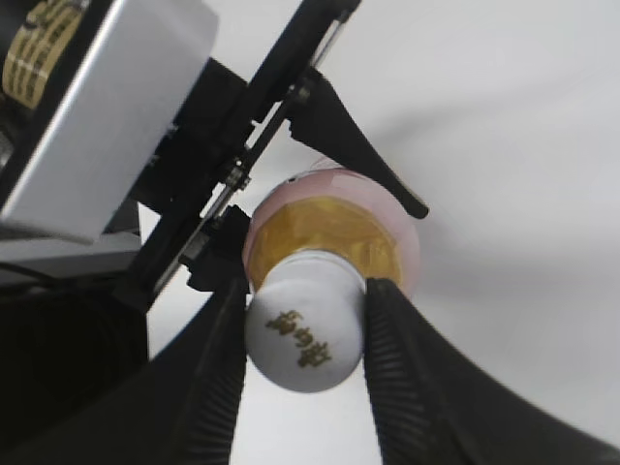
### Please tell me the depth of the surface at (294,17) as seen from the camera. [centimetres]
In this image, the depth of the surface at (294,17) is roughly 18.0 cm.

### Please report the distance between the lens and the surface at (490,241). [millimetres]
Seen from the camera, the surface at (490,241) lies at a depth of 310 mm.

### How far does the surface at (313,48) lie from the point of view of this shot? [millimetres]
The surface at (313,48) has a depth from the camera of 186 mm.

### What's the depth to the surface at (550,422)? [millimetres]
From where the picture was taken, the surface at (550,422) is about 64 mm away.

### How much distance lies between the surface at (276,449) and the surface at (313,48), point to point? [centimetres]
As the crow flies, the surface at (276,449) to the surface at (313,48) is 24.6 cm.

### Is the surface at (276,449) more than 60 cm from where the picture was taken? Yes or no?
no

